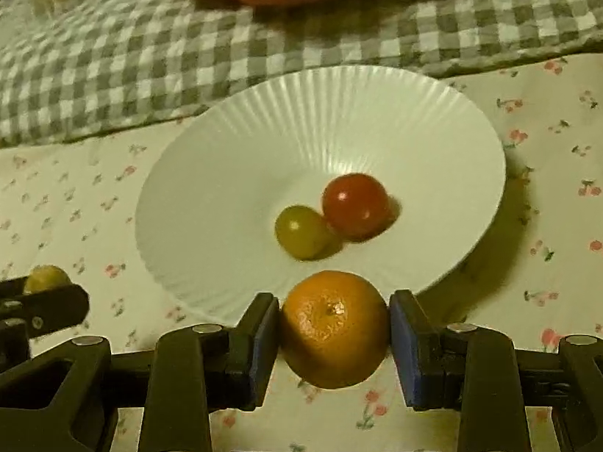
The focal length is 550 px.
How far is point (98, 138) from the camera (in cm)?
47.1
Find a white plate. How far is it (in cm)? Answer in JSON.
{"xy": [268, 151], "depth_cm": 36.0}
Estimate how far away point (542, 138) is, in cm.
33.7
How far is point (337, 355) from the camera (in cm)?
12.4
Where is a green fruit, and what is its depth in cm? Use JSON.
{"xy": [300, 230], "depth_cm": 29.1}
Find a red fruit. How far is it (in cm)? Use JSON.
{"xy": [357, 207], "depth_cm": 29.1}
